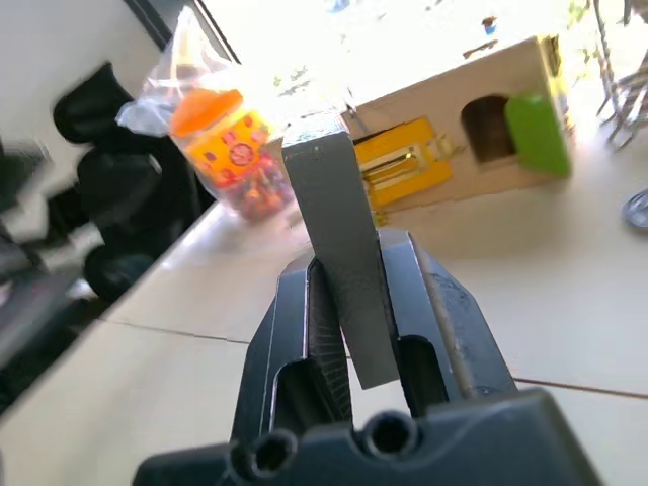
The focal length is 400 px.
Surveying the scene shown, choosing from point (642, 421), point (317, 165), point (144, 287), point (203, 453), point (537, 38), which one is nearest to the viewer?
point (203, 453)

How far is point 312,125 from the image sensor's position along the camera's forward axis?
9.6 cm

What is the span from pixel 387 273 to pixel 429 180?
0.956ft

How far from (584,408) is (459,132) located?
0.211 m

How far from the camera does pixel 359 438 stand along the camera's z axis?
0.172ft

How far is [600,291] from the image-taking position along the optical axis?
0.223 meters

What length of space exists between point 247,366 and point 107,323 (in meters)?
0.615

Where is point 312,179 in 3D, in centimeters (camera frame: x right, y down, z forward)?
(-0.2, -1.3, 8.6)

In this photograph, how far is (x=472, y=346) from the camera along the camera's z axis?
0.061 metres

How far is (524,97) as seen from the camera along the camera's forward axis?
28.0cm

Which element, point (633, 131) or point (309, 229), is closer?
point (309, 229)

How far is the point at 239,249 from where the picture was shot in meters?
0.558

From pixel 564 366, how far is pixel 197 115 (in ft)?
1.640

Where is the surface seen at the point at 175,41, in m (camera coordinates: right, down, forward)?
(-0.204, -0.277, 0.547)

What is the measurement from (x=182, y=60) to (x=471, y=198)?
0.440 metres

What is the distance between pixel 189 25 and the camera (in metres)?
0.561

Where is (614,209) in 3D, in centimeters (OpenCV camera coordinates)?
(19.6, -2.1, 26.3)

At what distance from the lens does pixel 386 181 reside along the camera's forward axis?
357mm

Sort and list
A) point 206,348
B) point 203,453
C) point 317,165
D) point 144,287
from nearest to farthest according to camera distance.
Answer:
point 203,453, point 317,165, point 206,348, point 144,287

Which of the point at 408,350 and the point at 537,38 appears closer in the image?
the point at 408,350

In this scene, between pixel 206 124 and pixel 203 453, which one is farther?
pixel 206 124

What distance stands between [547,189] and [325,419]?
310 mm

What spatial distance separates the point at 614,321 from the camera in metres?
0.206
